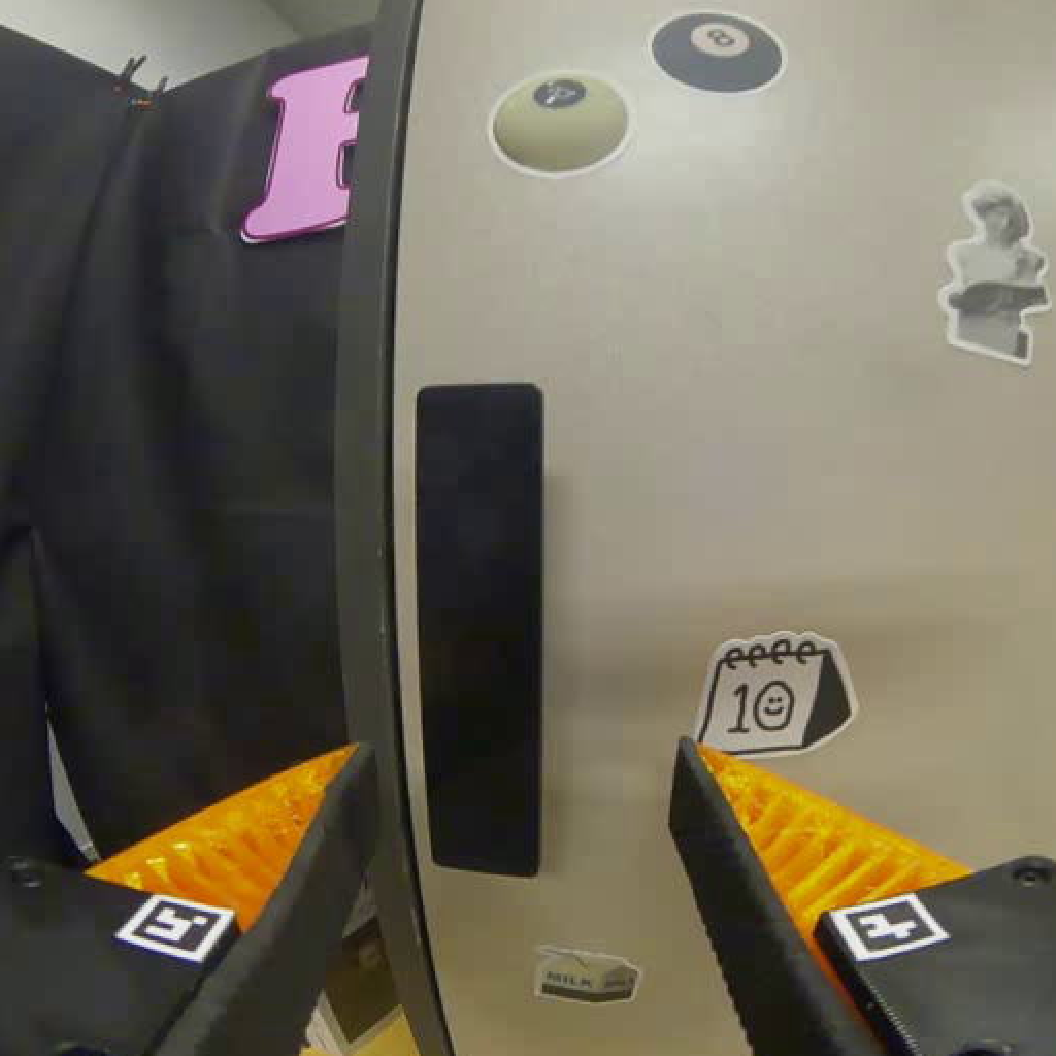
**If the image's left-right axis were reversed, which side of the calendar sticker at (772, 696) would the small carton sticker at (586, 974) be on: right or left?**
right

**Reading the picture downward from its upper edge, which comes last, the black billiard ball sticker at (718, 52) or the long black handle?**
the long black handle

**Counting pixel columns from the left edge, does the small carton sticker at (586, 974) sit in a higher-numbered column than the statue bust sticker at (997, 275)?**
no

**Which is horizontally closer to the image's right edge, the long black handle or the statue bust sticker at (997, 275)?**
the statue bust sticker

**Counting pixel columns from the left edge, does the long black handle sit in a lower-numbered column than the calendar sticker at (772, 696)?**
yes

